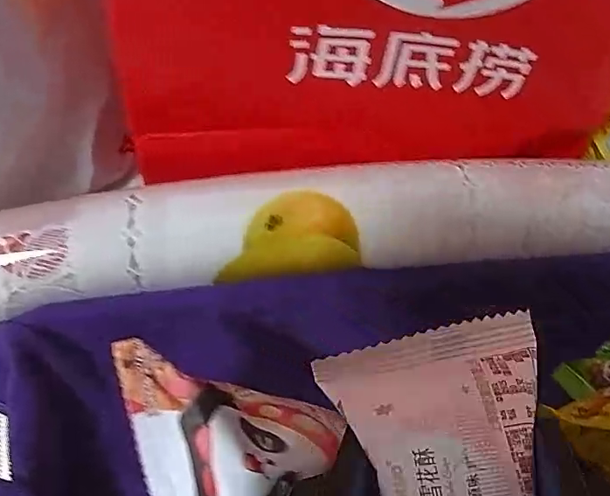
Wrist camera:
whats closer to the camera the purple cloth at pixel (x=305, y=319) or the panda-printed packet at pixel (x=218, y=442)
Weighing the purple cloth at pixel (x=305, y=319) against the panda-printed packet at pixel (x=218, y=442) for camera distance, the nearer is the panda-printed packet.

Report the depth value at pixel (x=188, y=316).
Pixel (x=188, y=316) sits 7.6 inches from the camera.

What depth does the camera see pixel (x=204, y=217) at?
The camera's distance to pixel (x=204, y=217) comes out to 7.2 inches.

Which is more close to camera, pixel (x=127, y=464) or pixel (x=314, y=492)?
Looking at pixel (x=127, y=464) and pixel (x=314, y=492), the camera sits closer to pixel (x=314, y=492).

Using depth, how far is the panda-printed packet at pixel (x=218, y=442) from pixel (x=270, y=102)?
The vector from the panda-printed packet at pixel (x=218, y=442) to pixel (x=270, y=102) has a length of 5.2 inches.

